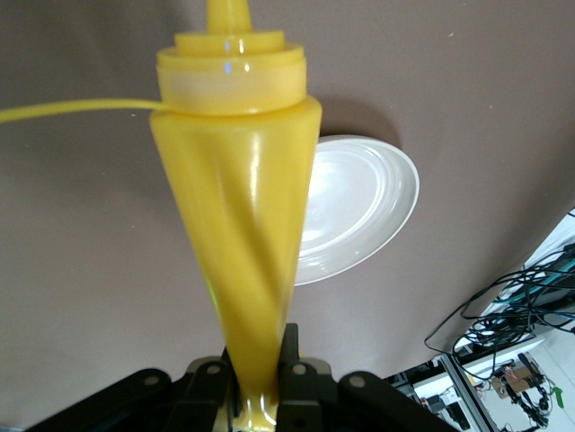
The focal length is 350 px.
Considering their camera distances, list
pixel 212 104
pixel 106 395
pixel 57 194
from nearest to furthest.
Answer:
pixel 212 104, pixel 106 395, pixel 57 194

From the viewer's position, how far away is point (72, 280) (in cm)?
31.9

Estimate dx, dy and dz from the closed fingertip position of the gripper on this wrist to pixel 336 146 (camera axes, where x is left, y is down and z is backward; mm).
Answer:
(-46, -113, -99)

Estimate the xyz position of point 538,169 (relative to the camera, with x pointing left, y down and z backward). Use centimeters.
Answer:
(-30.6, -5.9, -42.3)

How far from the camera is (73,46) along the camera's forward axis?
0.184 metres

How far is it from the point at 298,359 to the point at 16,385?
491mm

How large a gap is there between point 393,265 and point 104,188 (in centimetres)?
38.6

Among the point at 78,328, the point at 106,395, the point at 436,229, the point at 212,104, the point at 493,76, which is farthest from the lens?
the point at 436,229

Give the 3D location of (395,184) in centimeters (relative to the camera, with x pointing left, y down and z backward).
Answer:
(-10.1, -3.2, -33.0)

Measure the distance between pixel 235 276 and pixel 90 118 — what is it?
0.602ft

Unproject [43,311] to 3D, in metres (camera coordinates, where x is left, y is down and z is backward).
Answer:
(0.244, 0.093, -0.341)

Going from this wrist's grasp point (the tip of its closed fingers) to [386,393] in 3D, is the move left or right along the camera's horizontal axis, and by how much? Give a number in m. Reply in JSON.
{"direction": "right", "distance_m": 0.040}

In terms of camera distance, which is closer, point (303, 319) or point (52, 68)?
point (52, 68)

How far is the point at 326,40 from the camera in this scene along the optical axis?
0.223 meters

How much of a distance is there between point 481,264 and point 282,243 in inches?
24.28

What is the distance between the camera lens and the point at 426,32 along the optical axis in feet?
0.788

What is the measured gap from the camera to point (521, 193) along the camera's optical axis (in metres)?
0.458

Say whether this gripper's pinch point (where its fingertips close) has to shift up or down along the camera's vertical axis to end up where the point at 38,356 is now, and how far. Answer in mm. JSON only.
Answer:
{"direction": "down", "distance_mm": 101}

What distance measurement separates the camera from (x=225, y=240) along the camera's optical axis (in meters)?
0.084

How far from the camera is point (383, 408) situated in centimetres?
9.7

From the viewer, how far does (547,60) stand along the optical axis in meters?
0.294

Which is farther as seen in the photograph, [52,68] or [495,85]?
[495,85]

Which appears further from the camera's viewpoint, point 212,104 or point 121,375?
point 121,375

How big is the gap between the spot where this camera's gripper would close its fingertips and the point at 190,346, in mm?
380

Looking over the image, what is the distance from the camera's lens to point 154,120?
0.078 meters

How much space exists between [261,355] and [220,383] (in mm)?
16

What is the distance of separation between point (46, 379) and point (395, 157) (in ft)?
1.651
